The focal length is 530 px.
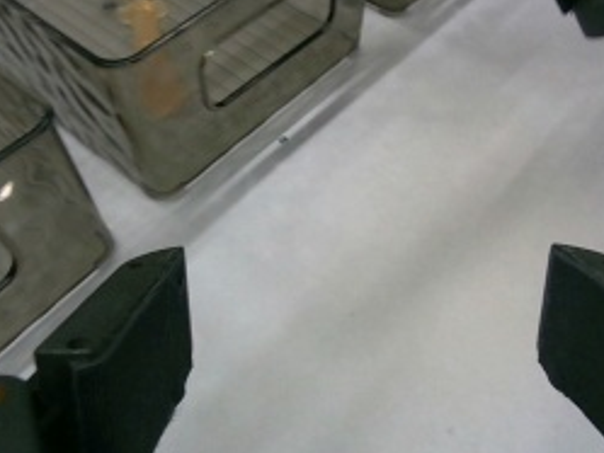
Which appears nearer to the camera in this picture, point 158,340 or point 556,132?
point 158,340

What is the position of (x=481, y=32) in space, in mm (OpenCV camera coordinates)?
(107, -115, 311)

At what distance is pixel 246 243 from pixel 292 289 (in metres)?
0.030

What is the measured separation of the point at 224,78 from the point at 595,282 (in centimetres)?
23.1

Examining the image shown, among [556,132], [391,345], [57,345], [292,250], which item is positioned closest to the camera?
[57,345]

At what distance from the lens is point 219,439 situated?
0.598ft

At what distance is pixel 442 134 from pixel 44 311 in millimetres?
196

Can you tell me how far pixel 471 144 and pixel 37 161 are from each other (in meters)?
0.193

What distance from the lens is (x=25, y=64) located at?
23.3 centimetres

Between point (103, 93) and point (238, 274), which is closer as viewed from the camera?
point (103, 93)

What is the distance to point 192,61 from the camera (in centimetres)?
19.9

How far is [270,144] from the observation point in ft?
0.849

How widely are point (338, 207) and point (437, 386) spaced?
0.293ft

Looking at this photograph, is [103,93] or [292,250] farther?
[292,250]

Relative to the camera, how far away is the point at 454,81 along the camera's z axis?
287 mm

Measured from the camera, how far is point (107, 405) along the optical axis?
68 millimetres

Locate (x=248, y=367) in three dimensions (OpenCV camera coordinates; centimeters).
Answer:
(-2.0, 5.3, 19.7)

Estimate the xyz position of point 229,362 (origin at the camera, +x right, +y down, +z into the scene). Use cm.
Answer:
(-2.7, 5.1, 19.8)

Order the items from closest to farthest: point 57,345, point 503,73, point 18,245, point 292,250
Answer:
point 57,345 < point 18,245 < point 292,250 < point 503,73

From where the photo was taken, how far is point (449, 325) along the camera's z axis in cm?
20.6

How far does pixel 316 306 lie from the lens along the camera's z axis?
0.692ft

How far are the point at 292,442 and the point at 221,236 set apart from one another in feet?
0.299

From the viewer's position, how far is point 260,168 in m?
0.251
